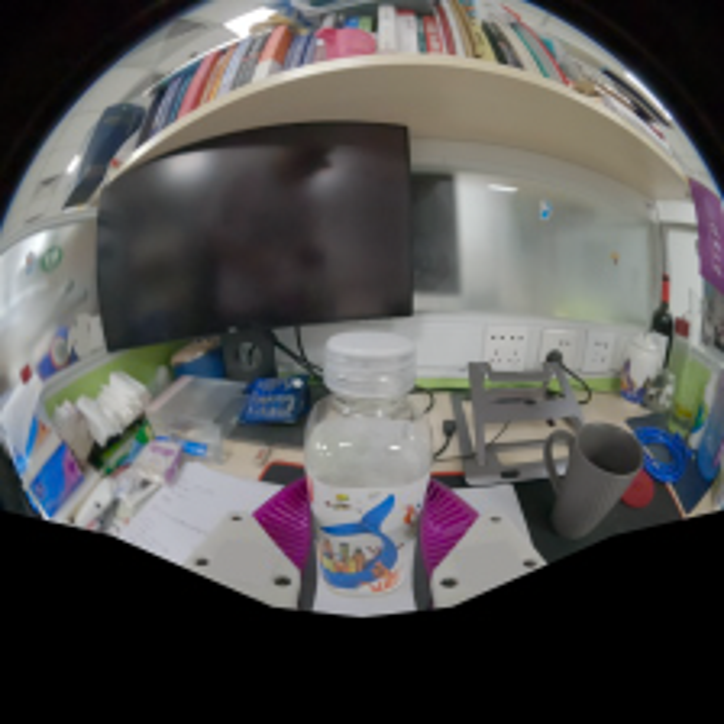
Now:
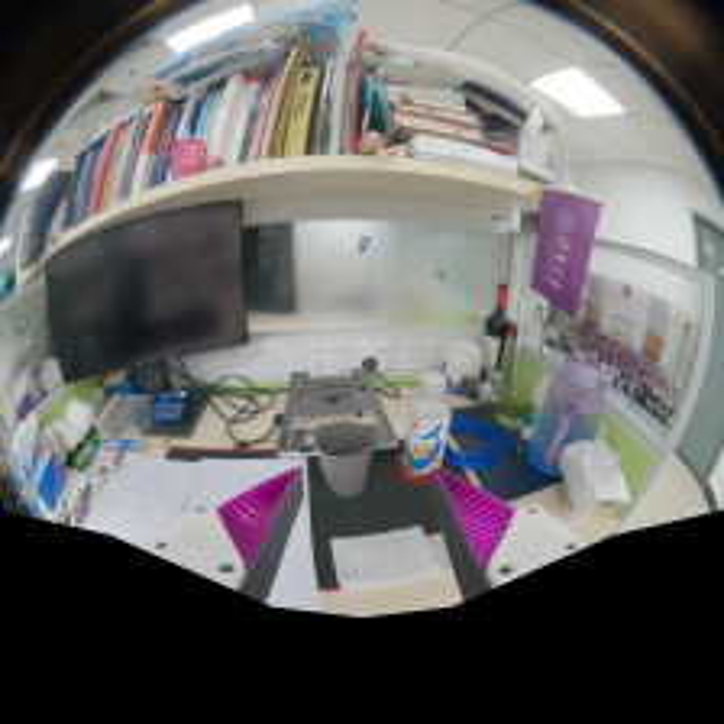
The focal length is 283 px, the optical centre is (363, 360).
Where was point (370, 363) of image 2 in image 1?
[555, 358]
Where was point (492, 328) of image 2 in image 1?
[659, 324]
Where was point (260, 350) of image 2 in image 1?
[418, 331]
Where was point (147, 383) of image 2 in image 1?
[238, 365]
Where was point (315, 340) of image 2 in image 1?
[494, 323]
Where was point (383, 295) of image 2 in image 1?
[566, 275]
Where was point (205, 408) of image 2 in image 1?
[327, 408]
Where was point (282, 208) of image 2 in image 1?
[451, 152]
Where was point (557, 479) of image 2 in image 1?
out of view
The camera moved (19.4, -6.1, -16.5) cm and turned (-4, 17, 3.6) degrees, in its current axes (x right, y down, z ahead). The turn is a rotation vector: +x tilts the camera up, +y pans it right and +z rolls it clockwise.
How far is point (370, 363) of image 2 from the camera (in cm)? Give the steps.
In image 1: (555, 358)
Lens distortion: too large to triangulate
Depth ≈ 68.4 cm
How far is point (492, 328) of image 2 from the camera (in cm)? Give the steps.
In image 1: (659, 324)
Lens distortion: too large to triangulate
Depth ≈ 64.2 cm
